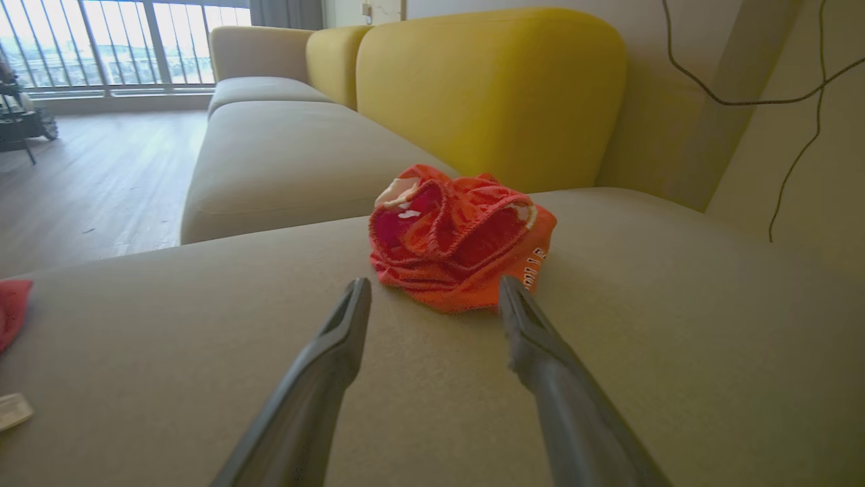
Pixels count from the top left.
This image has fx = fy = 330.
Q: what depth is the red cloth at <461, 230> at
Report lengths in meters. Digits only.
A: 0.265
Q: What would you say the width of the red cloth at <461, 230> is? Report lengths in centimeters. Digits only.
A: 14.8
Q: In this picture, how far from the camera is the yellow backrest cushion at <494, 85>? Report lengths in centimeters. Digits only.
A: 69.2
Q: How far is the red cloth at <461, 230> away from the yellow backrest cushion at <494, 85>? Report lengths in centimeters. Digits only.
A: 53.9
